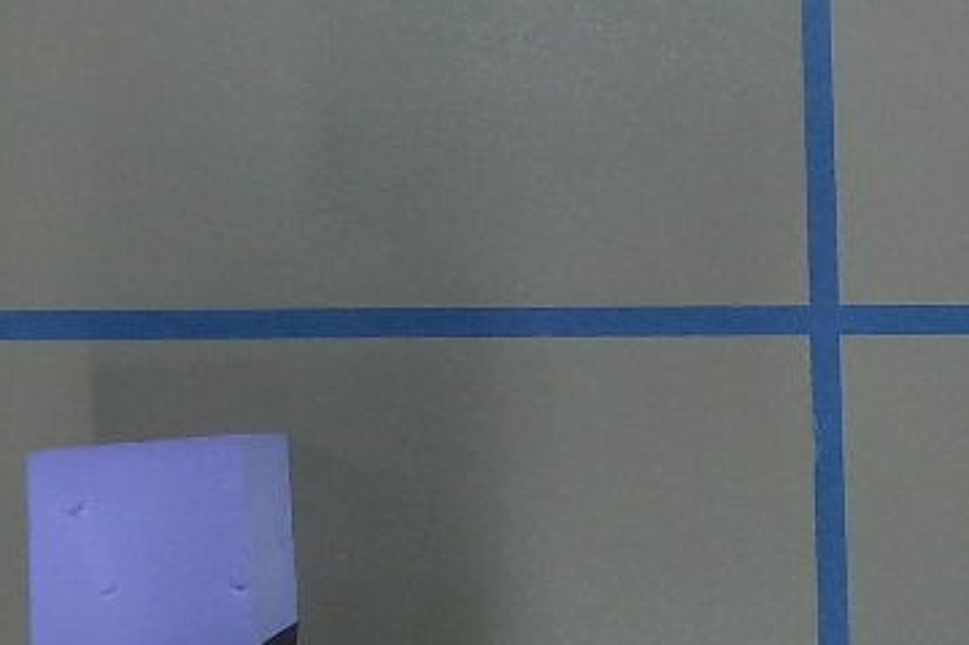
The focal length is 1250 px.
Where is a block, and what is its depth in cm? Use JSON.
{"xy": [157, 538], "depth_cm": 35.1}
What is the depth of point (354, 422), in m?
0.415
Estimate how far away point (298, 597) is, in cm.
40.8
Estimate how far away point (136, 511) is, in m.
0.352
